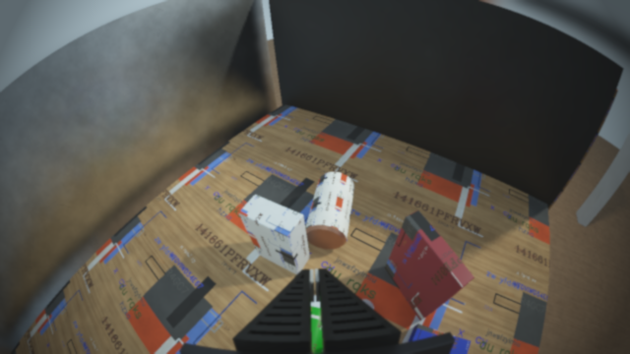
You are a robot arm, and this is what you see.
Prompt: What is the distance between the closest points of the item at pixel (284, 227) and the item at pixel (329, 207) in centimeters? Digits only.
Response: 1.4

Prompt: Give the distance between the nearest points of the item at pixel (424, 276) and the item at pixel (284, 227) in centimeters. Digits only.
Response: 12.1

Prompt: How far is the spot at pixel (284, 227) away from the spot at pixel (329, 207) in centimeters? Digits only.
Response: 10.0

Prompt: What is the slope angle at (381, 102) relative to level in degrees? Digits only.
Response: 90

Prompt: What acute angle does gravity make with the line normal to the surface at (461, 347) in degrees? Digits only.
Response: 0

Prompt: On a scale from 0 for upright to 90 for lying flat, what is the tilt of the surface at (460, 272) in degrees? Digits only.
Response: 90

